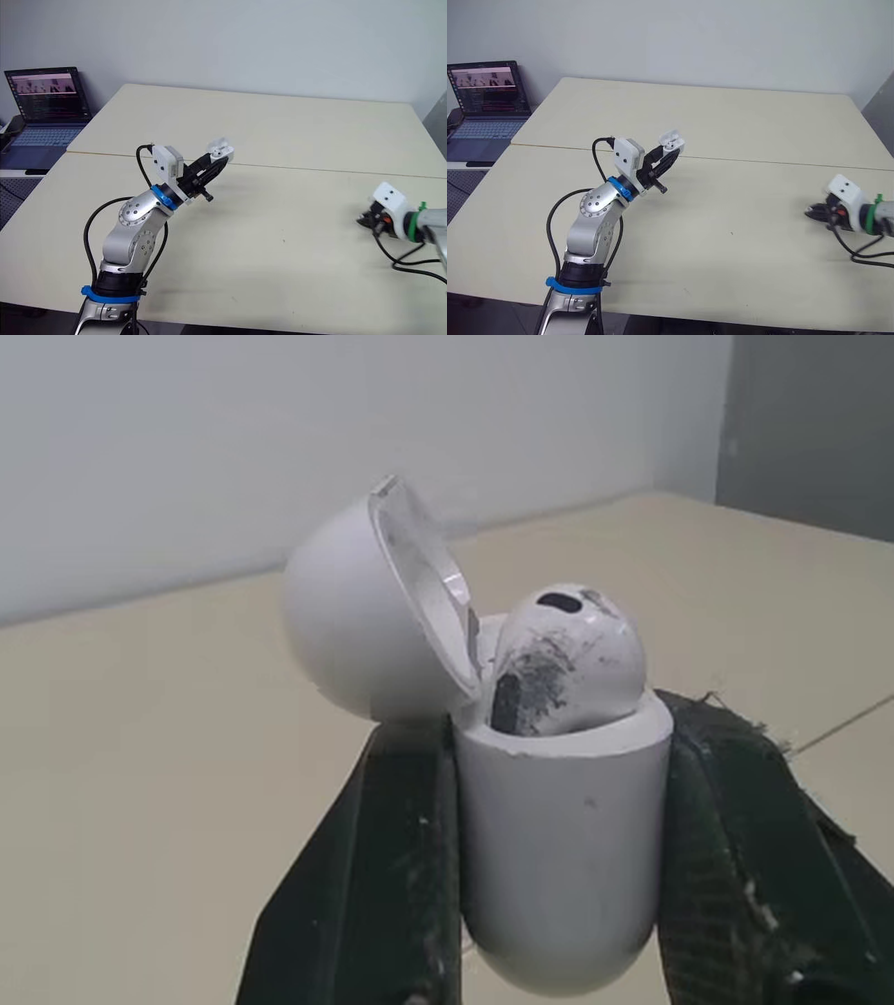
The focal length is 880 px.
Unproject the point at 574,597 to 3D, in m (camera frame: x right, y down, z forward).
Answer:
(0.012, -0.007, 0.081)

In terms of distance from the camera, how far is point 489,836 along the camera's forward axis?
0.258 feet

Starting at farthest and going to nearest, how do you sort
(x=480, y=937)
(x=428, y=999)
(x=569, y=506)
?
1. (x=569, y=506)
2. (x=480, y=937)
3. (x=428, y=999)

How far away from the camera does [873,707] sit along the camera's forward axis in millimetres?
416

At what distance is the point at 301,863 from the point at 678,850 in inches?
1.28

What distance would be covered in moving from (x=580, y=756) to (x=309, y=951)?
2.7cm

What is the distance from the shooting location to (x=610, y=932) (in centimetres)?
8.0

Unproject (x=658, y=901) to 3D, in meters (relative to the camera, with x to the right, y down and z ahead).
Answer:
(0.020, 0.022, 0.083)

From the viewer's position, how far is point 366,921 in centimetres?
6.3

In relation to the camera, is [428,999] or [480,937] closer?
[428,999]

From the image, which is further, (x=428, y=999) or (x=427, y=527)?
(x=427, y=527)

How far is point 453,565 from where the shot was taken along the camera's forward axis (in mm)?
86

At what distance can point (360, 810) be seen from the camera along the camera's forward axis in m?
0.07

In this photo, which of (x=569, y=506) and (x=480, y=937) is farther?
(x=569, y=506)

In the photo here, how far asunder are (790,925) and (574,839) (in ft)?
0.07

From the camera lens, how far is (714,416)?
0.89 meters

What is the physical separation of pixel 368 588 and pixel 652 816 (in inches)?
1.27

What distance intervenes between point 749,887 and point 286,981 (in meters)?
0.03

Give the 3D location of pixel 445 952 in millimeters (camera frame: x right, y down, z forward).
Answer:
(0, 20, 61)

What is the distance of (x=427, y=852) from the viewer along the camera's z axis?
0.217 ft

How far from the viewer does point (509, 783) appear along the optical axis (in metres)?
0.07

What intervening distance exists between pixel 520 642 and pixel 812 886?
3.1 centimetres

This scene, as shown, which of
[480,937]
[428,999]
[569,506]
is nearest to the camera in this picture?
[428,999]
